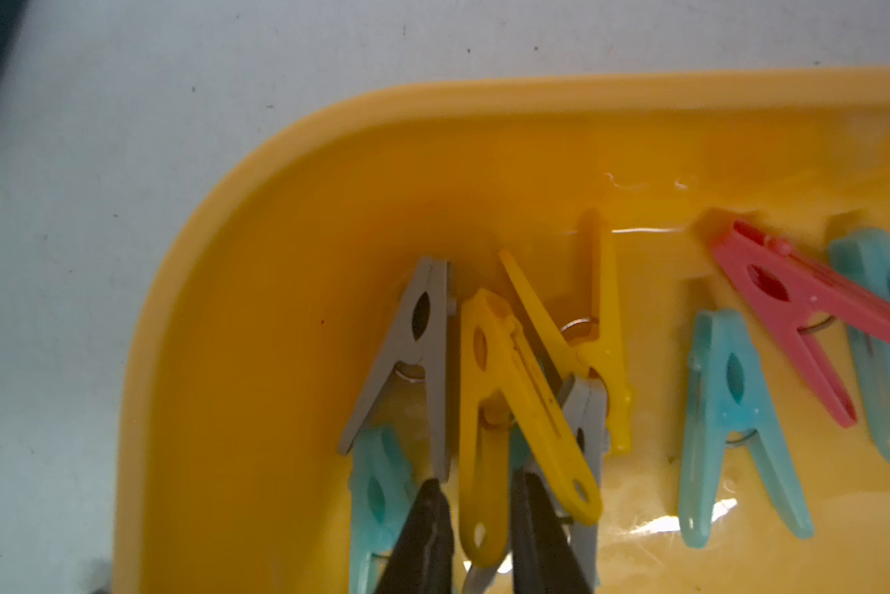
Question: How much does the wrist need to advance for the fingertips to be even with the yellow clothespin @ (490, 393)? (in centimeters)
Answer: It's 1.6 centimeters.

